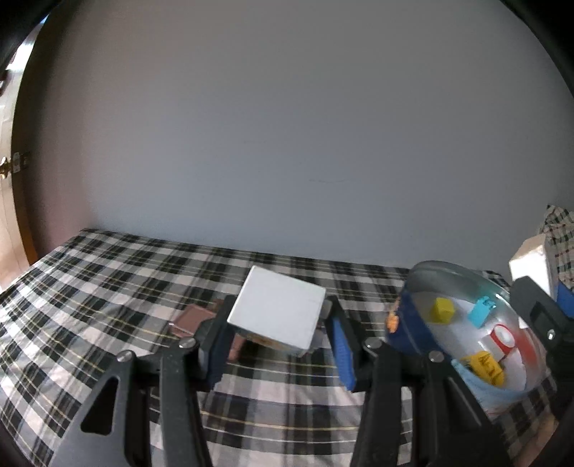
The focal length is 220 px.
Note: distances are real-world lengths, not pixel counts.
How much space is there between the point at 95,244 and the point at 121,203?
4.01 inches

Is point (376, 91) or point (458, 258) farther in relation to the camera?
point (458, 258)

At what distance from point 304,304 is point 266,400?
0.120 meters

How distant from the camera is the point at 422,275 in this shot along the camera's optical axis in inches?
11.22

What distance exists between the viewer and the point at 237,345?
185 millimetres

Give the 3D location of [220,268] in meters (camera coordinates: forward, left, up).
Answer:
(0.332, 0.093, -0.034)

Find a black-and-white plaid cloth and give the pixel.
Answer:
(90,287)

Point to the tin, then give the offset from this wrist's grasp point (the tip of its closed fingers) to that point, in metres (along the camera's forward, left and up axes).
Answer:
(413, 331), offset (0.041, -0.127, -0.046)

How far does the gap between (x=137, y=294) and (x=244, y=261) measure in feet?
0.590

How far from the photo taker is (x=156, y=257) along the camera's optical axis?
33.1cm

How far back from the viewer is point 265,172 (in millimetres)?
341

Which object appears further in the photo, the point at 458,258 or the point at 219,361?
the point at 458,258

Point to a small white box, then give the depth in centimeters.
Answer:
(278, 311), 9.4 centimeters

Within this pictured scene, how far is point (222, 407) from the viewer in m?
0.140

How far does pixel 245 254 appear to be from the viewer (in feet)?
1.248

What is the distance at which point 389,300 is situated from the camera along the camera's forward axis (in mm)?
304

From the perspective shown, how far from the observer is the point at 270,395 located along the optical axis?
15.8cm

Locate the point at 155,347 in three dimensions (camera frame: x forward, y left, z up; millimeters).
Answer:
(180, 126, -102)

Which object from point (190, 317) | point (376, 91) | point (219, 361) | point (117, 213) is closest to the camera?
point (219, 361)

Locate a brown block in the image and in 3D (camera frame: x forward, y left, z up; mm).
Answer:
(190,320), at (201, 91, -74)

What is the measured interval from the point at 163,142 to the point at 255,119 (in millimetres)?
168
